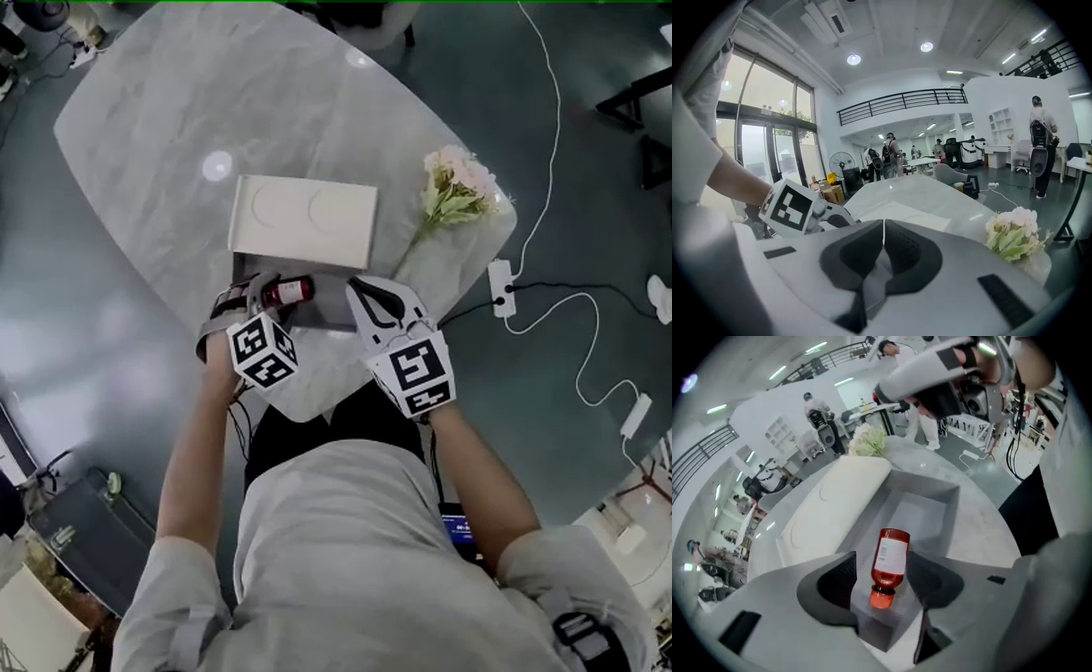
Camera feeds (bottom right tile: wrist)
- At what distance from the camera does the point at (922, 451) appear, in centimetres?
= 28
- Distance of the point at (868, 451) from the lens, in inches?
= 12
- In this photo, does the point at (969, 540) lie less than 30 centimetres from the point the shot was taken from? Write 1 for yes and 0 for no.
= 1
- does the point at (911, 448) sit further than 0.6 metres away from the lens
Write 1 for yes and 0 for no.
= 0
